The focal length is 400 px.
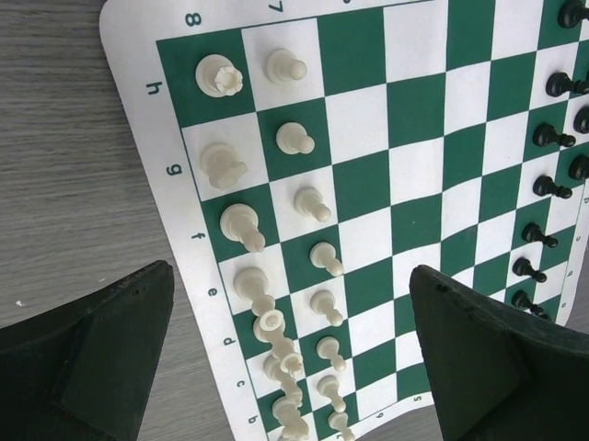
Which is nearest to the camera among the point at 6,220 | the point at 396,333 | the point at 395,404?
the point at 6,220

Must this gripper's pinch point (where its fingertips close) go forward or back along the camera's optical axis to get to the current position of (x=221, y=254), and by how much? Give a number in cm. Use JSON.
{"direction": "forward", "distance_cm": 6.5}

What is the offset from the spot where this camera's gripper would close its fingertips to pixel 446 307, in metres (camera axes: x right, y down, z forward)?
(0.044, 0.006, -0.038)

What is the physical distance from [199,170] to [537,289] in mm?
317

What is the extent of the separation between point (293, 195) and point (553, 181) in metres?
0.206

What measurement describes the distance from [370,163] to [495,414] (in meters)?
0.162

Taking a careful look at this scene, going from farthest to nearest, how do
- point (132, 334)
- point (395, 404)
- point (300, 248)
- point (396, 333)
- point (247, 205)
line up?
point (395, 404), point (396, 333), point (300, 248), point (247, 205), point (132, 334)

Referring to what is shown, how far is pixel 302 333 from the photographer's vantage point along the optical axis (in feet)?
0.851

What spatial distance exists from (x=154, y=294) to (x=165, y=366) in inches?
4.75

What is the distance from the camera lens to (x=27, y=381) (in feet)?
0.224

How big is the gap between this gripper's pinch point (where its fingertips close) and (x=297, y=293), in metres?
0.099

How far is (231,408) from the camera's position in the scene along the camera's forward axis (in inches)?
10.28

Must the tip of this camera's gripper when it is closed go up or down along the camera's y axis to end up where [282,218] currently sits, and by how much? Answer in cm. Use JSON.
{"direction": "up", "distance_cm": 2.0}

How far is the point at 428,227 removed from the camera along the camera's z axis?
0.266 m

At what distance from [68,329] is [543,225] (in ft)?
1.121

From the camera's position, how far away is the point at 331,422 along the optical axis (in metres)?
0.302

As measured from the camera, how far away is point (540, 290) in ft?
1.155

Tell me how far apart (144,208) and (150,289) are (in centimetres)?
7.4

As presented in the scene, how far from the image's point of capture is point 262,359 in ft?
0.837

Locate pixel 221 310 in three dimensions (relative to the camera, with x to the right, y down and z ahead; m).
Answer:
(-0.042, 0.051, 0.228)

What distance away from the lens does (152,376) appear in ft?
0.421

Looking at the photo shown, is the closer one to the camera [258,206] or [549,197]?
[258,206]

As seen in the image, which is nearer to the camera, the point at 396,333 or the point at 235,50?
the point at 235,50

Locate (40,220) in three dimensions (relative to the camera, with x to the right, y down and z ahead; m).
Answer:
(-0.111, 0.000, 0.173)

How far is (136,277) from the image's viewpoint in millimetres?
123

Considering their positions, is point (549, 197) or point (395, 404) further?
point (395, 404)

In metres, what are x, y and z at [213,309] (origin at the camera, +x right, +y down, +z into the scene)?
(-0.046, 0.050, 0.226)
